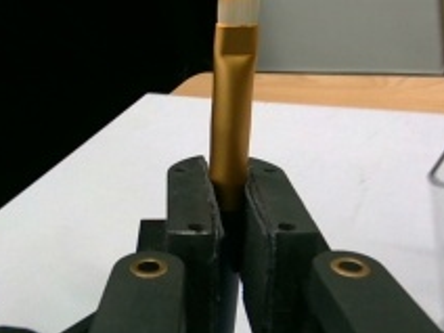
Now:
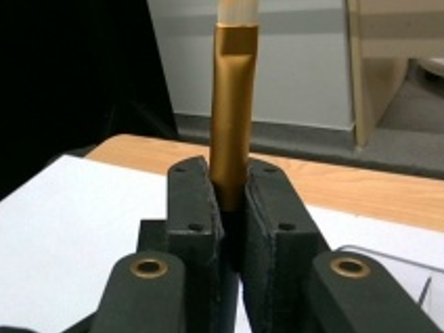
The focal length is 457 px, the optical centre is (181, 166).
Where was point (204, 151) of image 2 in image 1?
[291, 79]
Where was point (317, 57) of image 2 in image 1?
out of view
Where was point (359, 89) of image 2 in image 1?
out of view
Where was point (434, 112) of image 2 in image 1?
out of view
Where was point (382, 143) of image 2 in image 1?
out of view
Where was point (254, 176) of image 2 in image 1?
on the gripper
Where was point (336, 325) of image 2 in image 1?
on the gripper
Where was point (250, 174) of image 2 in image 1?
on the gripper
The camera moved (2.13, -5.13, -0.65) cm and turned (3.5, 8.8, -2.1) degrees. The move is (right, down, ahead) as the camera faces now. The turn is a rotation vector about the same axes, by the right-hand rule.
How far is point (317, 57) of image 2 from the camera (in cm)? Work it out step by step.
Match in image 1: out of view, so can't triangulate
Depth ≈ 144.3 cm
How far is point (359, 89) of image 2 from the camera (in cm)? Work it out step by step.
Match in image 1: out of view, so can't triangulate
Depth ≈ 143.1 cm
